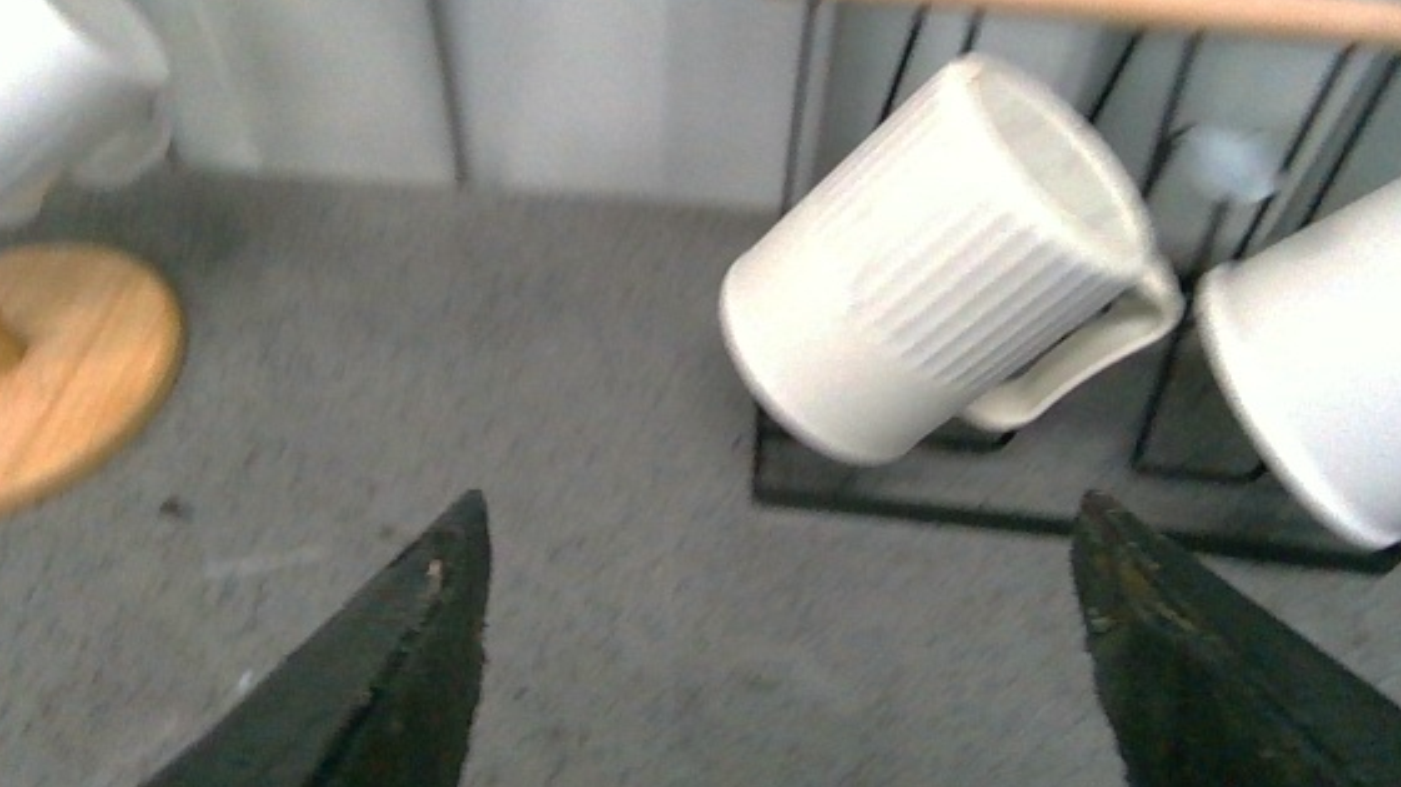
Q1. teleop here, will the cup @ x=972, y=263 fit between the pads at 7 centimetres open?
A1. No

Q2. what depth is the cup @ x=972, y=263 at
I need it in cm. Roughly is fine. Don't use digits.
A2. Twenty-four centimetres

